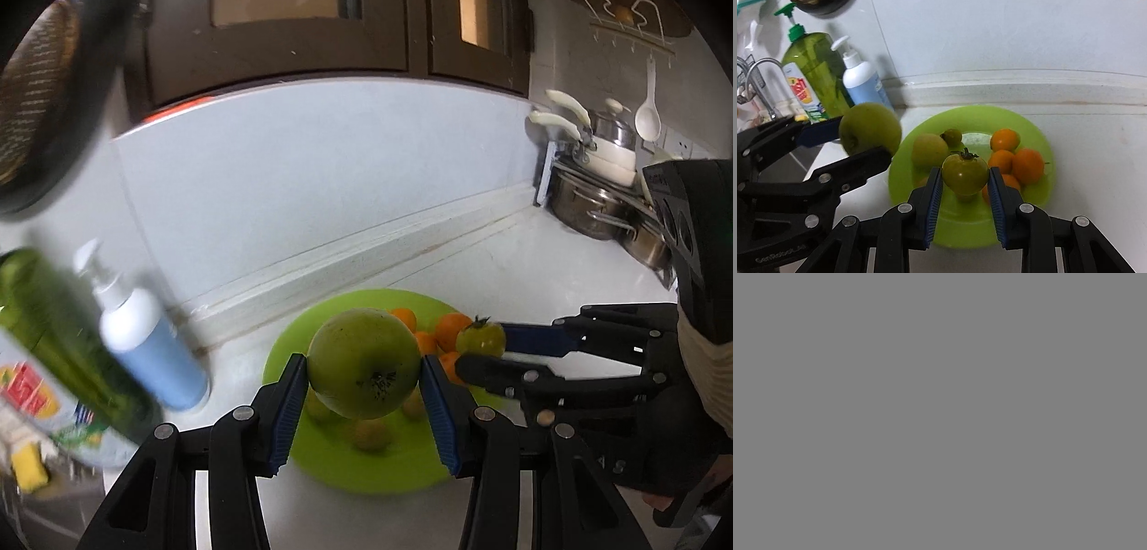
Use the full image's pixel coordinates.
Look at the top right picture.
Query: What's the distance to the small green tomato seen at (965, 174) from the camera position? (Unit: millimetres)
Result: around 109 mm
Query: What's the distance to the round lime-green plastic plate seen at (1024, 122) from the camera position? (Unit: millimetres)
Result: around 278 mm
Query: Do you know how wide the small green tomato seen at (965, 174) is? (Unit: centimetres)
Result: around 3.0 cm
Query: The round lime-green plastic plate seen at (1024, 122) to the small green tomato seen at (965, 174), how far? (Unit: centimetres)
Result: around 19.4 cm
